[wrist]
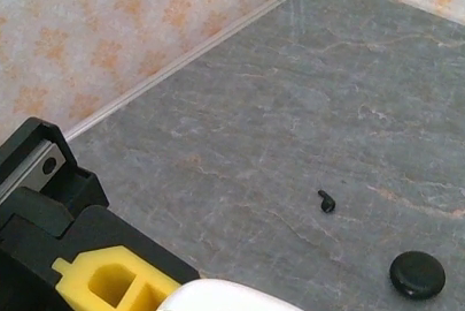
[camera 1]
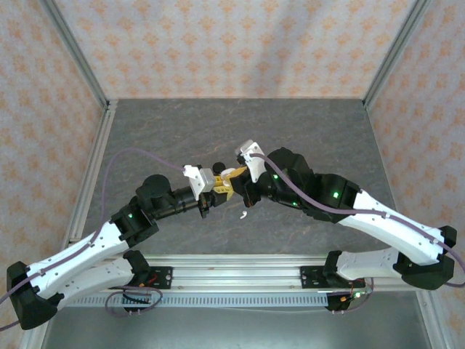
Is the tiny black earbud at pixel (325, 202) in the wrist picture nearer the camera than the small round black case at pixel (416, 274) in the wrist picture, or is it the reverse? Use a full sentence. Between the tiny black earbud at pixel (325, 202) in the wrist picture and the small round black case at pixel (416, 274) in the wrist picture, the one closer to the camera is the small round black case.
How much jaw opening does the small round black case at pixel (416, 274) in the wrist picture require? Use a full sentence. Measured across, the small round black case at pixel (416, 274) in the wrist picture comes to 4.9 cm.
